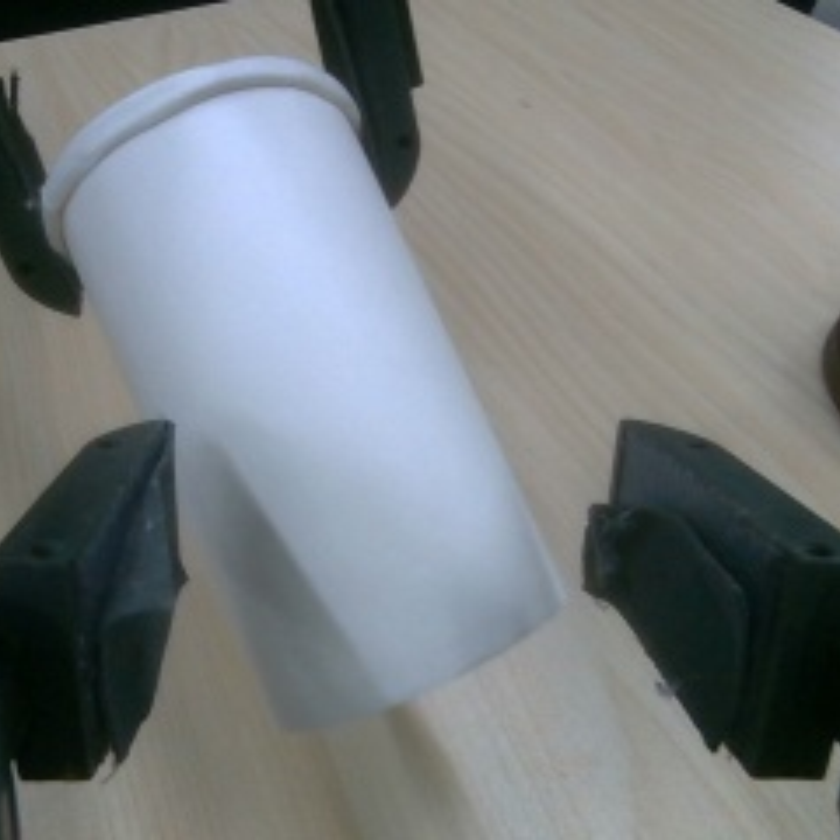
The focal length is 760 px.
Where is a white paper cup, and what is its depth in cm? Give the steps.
Pixel: (218, 218)
Endpoints: (161, 80), (436, 682)
Size in pixels = √((436 − 161)² + (682 − 80)²) = 662 px
Physical size ≈ 9.1 cm
Distance from the camera = focal length × physical size / size in pixels = 760 × 9.1 / 662 = 10.4 cm
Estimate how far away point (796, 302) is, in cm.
26.8
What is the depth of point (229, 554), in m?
0.11
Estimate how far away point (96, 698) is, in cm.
6.7
